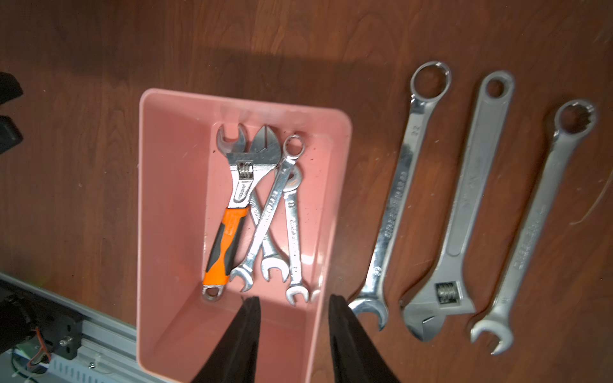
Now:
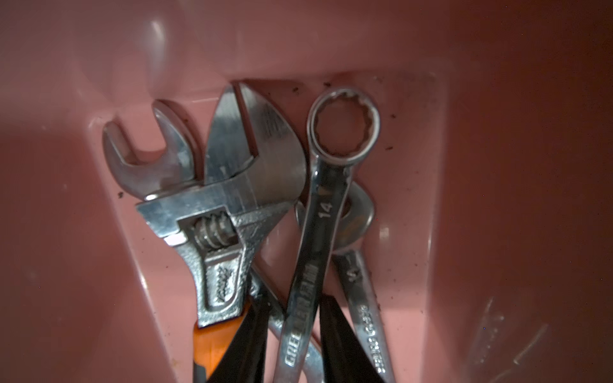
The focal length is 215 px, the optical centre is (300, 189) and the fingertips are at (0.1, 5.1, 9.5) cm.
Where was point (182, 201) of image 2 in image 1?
[240, 155]
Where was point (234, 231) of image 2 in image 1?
[252, 171]
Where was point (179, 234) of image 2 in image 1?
[235, 166]
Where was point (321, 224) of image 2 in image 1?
[281, 176]
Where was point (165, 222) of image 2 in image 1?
[233, 161]
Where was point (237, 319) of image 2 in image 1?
[242, 207]
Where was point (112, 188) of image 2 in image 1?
[212, 149]
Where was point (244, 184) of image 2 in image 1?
[260, 155]
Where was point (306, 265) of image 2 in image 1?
[272, 192]
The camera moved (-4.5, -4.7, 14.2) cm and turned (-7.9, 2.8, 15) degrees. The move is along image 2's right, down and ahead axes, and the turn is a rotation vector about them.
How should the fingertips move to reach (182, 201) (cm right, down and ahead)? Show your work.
In image 1: (240, 155)
Lens distortion: small, but non-square pixels can throw off triangulation
Estimated depth ≈ 7.9 cm
Right of the camera = (x − centre x) × depth / focal length = (182 − 300) × 7.9 / 215 = -4.3 cm
Down from the camera = (y − centre y) × depth / focal length = (201 − 189) × 7.9 / 215 = 0.4 cm
Offset = (right, down, depth) − fingertips = (-4.3, 0.4, 7.9) − (0.1, 5.1, 9.5) = (-4.4, -4.7, -1.6) cm
Between the fingers? no
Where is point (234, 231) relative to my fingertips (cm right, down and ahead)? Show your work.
In image 1: (252, 171)
Lens distortion: small
With the camera's turn undone = (252, 171) rotated by (7.9, -2.8, -15) degrees = (233, 156)
Shift in y = 156 − 231 = -75 px
Pixels from centre = 156 − 189 = -33 px
Depth = (focal length × move down − pixels from centre × move ahead) / shift = (215 × (-4.7) − (-33) × 14.2) / (-75) = (-1010.5 − (-468.6)) / (-75) = -541.9 / (-75) = 7.2 cm
Right of the camera = (x − centre x) × depth / focal length = (234 − 300) × 7.2 / 215 = -2.2 cm
Down from the camera = (y − centre y) × depth / focal length = (231 − 189) × 7.2 / 215 = 1.4 cm
Offset = (right, down, depth) − fingertips = (-2.2, 1.4, 7.2) − (0.1, 5.1, 9.5) = (-2.3, -3.7, -2.3) cm
Between the fingers? no
